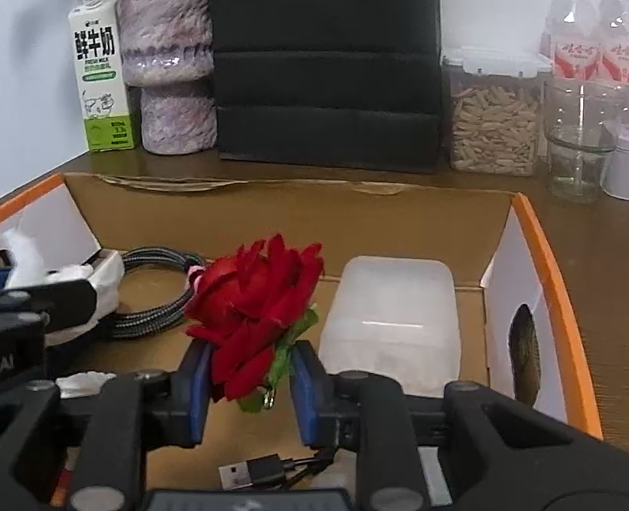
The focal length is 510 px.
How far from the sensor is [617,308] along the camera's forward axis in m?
0.303

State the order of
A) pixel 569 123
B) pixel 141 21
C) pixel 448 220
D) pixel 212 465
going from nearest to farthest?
pixel 212 465 < pixel 448 220 < pixel 569 123 < pixel 141 21

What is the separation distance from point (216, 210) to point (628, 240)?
348 millimetres

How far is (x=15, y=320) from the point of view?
0.381 ft

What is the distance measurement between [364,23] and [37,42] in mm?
597

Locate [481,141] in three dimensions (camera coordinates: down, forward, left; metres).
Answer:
(-0.118, 0.511, -0.179)

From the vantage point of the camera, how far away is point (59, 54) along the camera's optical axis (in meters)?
0.726

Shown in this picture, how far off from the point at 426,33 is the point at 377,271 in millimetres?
310

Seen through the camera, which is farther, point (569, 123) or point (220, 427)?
point (569, 123)

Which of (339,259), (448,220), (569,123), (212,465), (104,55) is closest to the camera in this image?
(212,465)

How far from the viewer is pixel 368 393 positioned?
0.095 metres

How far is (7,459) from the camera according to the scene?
58 mm

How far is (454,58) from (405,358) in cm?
36.8

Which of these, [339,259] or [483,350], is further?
[339,259]

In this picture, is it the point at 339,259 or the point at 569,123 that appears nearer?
the point at 339,259

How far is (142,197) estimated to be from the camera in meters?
0.350

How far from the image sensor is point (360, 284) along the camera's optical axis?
0.265 meters

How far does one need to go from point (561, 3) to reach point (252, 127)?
39.7 centimetres

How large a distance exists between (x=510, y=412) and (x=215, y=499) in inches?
2.12

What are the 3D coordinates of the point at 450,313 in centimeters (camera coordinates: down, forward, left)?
(2.9, 24.1, -6.6)

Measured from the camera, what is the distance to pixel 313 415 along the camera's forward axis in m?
0.100

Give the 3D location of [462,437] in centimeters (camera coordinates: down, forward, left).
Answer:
(3.1, 8.1, -2.6)

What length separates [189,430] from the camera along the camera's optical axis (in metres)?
0.095
